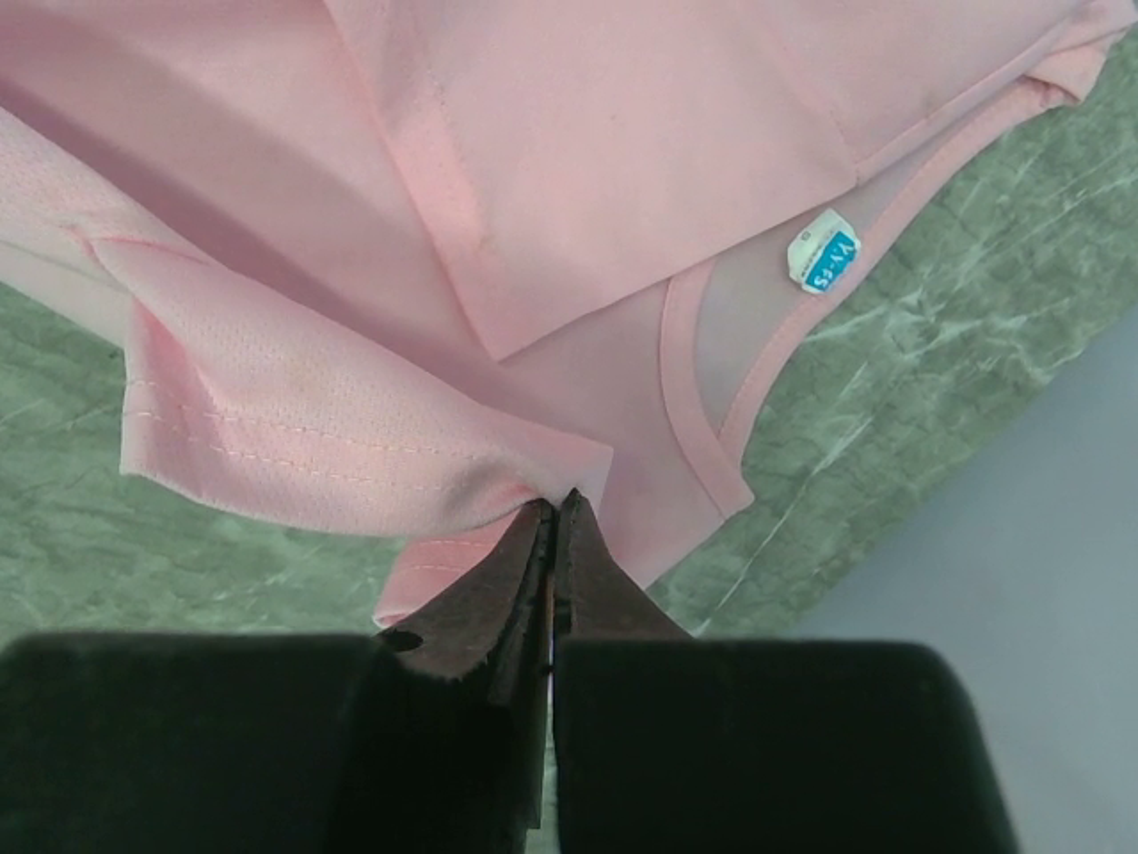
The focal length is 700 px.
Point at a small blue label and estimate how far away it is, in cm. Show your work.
Position in the image: (840, 253)
Endpoints: (811, 289), (851, 237)
Span in pixels = sqrt((851 - 811)^2 + (289 - 237)^2) = 66 px
True span ≈ 2.2 cm
Distance = focal length * true span / span in pixels = 700 * 2.2 / 66 = 23.3 cm
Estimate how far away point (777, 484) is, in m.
0.285
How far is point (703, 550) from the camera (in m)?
0.290
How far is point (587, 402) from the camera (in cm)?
24.6
